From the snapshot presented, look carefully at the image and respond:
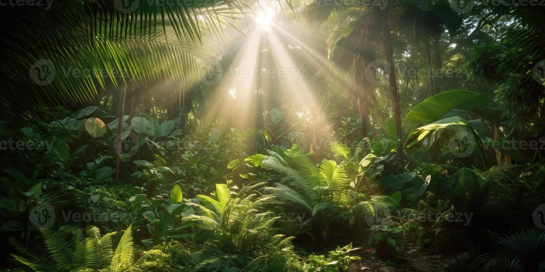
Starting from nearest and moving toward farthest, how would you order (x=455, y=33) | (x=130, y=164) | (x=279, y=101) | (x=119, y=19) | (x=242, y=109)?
1. (x=119, y=19)
2. (x=130, y=164)
3. (x=455, y=33)
4. (x=242, y=109)
5. (x=279, y=101)

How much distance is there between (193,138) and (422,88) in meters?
12.7

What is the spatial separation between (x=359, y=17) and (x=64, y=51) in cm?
790

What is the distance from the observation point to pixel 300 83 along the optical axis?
1691 cm

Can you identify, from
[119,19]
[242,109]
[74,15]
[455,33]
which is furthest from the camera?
[242,109]

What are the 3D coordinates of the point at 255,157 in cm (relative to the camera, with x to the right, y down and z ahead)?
(-37, 48, 675)

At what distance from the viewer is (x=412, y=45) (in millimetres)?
14383

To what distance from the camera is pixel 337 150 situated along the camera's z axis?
7.64m

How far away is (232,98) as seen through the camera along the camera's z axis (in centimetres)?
1260

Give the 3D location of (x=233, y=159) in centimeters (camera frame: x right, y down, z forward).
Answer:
(-109, 66, 841)

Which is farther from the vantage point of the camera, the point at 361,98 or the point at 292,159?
the point at 361,98

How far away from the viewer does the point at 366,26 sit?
828cm

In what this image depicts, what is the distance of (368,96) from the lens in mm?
9109

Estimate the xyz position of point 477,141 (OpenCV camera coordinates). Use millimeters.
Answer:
(3036, 88, 4457)

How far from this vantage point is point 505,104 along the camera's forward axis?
4484mm

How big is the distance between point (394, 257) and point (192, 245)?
8.64ft

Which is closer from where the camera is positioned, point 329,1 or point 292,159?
point 292,159

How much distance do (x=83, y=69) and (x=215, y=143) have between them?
553 centimetres

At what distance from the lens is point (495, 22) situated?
4.11 metres

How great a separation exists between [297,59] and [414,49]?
20.9 ft

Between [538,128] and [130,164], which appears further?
[130,164]

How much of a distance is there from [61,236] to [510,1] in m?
5.37

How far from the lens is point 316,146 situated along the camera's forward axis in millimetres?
9289
